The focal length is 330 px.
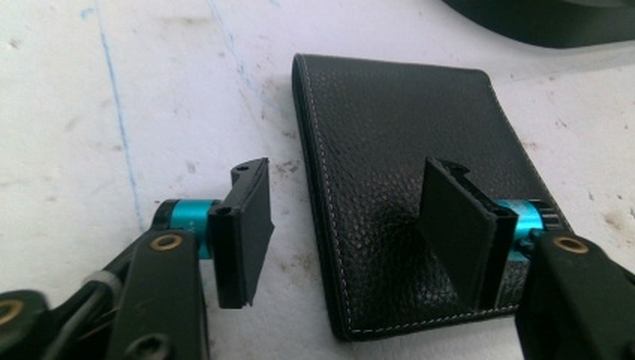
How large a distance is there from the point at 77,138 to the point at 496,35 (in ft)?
0.81

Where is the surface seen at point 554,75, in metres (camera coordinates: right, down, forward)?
(0.151, -0.066, 0.205)

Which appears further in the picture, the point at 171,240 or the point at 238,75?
the point at 238,75

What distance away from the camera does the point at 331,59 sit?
0.481 feet

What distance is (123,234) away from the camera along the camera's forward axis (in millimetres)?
103

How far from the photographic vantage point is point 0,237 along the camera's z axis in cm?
9.6

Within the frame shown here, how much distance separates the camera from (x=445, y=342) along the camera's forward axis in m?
0.10

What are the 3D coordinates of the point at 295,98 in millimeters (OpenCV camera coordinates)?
(-10, -36, 144)

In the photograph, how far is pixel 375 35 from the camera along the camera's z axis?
0.19m

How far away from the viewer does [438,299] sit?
0.333ft

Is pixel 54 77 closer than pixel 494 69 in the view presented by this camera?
Yes

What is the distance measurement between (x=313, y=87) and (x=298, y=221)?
0.185ft

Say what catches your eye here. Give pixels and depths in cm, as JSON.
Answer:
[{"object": "wallet", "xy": [397, 158], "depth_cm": 12.4}]

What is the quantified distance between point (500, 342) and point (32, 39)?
21.9 cm

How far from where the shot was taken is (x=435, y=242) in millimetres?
90

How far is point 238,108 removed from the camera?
0.14 metres

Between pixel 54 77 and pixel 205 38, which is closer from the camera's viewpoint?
pixel 54 77

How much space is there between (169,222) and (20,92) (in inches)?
4.07
